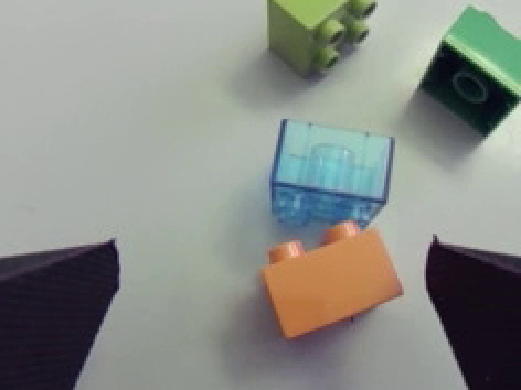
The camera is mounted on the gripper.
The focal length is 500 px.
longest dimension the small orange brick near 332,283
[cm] about 3.1 centimetres
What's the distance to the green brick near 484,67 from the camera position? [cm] about 14.0 centimetres
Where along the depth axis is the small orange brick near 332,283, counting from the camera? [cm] about 11.8 centimetres
